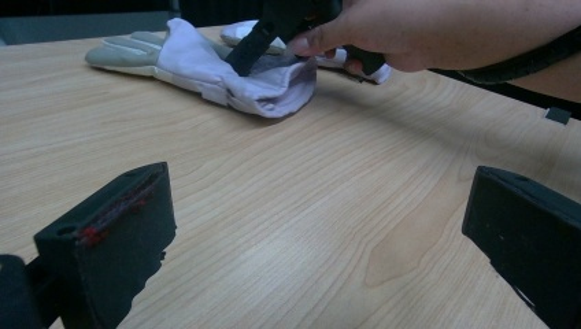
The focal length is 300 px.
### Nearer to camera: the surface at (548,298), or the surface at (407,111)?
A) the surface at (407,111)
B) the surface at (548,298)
B

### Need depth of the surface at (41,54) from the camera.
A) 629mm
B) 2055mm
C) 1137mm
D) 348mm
D

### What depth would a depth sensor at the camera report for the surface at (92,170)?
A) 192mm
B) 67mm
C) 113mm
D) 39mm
A

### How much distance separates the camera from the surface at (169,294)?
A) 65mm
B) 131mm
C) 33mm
B

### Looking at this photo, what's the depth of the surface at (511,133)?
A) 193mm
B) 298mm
B

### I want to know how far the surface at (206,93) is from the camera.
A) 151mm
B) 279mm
B

